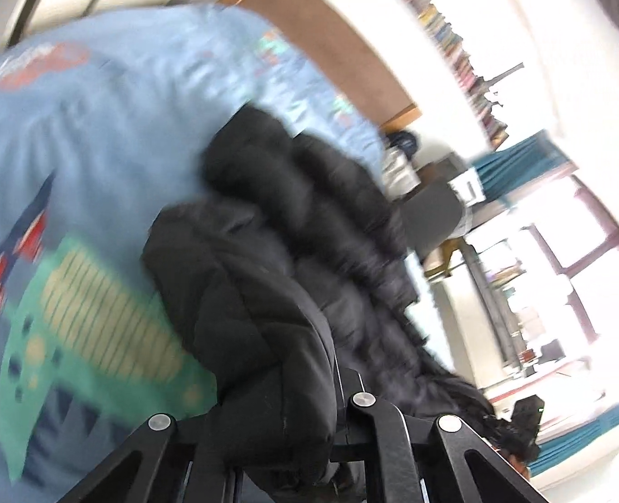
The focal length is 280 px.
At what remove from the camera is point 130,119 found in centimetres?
29.9

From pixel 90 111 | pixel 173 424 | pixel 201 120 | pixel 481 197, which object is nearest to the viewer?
pixel 173 424

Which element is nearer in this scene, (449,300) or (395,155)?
(395,155)

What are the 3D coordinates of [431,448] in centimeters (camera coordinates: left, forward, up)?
(-3.6, 6.0, -5.5)

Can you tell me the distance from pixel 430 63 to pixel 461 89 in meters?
0.344

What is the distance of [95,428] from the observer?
0.412 feet

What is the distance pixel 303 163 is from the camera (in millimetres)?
414

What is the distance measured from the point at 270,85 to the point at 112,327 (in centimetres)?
97.9

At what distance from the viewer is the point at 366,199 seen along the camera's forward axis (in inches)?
17.19

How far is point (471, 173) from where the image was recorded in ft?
6.193

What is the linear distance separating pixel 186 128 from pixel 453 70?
2073 mm

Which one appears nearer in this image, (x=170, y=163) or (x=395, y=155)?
(x=170, y=163)

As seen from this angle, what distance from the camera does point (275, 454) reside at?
0.059m

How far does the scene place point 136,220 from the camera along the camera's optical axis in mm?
247

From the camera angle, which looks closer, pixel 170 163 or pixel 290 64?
pixel 170 163

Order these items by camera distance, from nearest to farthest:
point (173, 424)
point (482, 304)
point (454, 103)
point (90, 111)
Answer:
point (173, 424) → point (90, 111) → point (482, 304) → point (454, 103)

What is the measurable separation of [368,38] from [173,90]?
163.9 centimetres

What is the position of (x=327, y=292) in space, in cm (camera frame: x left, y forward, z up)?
(-2.1, 32.6, -4.9)

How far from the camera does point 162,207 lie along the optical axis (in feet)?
0.915

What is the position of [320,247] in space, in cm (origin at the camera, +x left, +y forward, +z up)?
(-1.5, 36.4, 0.5)

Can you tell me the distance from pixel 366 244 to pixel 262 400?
1.237 ft

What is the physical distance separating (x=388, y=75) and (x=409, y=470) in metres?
2.057

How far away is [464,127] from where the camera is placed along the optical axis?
1.889 m
